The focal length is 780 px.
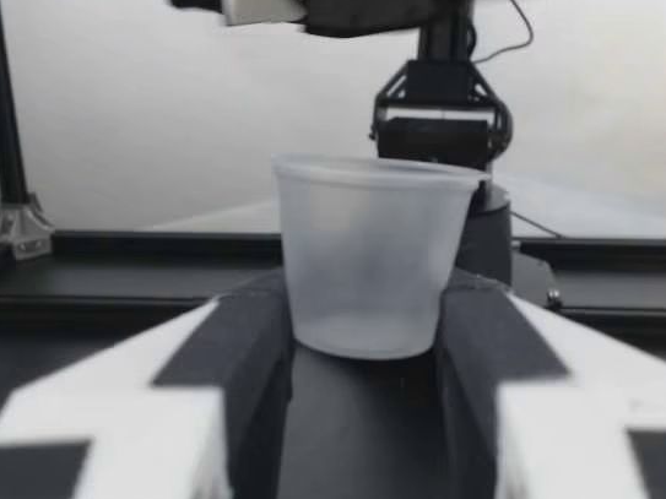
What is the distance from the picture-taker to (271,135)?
0.895m

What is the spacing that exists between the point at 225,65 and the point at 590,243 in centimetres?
43.5

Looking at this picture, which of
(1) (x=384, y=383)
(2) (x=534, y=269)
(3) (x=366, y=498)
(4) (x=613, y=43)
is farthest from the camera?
(4) (x=613, y=43)

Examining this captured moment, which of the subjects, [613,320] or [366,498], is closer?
[366,498]

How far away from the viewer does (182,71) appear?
2.870 feet

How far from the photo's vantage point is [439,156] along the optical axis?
55.9 centimetres

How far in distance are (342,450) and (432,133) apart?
231 millimetres

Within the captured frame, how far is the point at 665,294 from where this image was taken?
64.9 centimetres

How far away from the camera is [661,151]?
0.851 meters

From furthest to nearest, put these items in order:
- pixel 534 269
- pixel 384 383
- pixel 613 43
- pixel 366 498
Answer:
pixel 613 43 > pixel 534 269 > pixel 384 383 > pixel 366 498

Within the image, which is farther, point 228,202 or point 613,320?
point 228,202

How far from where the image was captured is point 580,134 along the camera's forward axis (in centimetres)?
86.3

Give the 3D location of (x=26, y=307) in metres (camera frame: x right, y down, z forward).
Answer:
(-0.246, 0.046, 0.642)

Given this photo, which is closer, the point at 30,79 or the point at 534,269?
the point at 534,269

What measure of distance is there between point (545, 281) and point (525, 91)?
1.024ft

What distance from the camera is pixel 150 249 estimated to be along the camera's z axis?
80.2 centimetres

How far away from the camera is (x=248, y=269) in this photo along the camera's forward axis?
0.745 m

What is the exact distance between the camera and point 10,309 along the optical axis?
2.114ft

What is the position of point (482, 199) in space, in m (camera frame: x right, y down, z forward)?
(0.113, -0.038, 0.588)

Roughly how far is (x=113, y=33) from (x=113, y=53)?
2.1 centimetres

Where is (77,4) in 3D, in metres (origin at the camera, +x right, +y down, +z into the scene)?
(-0.274, -0.264, 0.854)

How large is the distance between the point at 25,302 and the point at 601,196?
2.010 ft
